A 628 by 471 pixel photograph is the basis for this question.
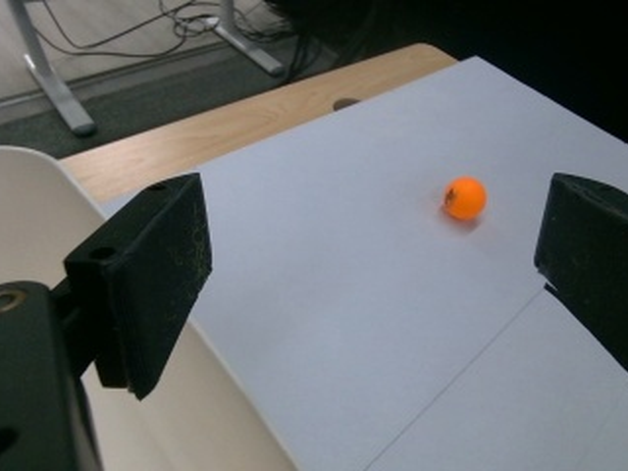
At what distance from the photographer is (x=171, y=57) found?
1.88m

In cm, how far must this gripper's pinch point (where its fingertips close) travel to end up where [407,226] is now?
29.8

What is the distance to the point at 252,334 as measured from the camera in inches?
12.23

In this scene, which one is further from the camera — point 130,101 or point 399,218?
point 130,101

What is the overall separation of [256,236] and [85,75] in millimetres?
1705

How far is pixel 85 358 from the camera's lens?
2.89 inches

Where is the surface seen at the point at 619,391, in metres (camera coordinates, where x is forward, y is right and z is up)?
(0.305, 0.233, -0.119)

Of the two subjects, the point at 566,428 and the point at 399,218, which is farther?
the point at 399,218

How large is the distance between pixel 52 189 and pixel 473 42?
1.29m

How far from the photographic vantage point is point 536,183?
46.0cm

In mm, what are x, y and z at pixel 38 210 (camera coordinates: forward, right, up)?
(224, -138, 12)

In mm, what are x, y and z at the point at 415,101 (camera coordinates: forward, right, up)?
(541, 131, 174)

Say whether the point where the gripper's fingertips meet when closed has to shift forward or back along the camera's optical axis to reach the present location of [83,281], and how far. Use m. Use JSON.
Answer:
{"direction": "back", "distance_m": 0.036}

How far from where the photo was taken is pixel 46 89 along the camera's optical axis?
61.27 inches

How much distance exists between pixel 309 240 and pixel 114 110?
4.864 ft

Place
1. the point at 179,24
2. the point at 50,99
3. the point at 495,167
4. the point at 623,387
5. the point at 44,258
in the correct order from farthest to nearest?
the point at 179,24 → the point at 50,99 → the point at 495,167 → the point at 623,387 → the point at 44,258

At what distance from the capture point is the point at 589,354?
1.065ft

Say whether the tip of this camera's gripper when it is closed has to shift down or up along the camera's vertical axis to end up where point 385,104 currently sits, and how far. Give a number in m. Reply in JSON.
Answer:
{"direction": "up", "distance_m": 0.158}

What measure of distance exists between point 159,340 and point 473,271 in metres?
0.33

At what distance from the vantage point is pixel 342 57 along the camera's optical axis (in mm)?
1666

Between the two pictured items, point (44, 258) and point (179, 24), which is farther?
point (179, 24)

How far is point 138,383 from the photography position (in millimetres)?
78

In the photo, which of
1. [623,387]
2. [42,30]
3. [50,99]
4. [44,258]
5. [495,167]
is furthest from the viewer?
[42,30]

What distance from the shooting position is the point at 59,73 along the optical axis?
1.70 metres

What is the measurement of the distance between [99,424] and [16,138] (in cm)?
150.0

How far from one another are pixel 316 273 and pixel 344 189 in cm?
10.7

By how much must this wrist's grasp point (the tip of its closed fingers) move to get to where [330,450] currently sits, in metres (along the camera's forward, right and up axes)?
(0.157, -0.003, -0.139)
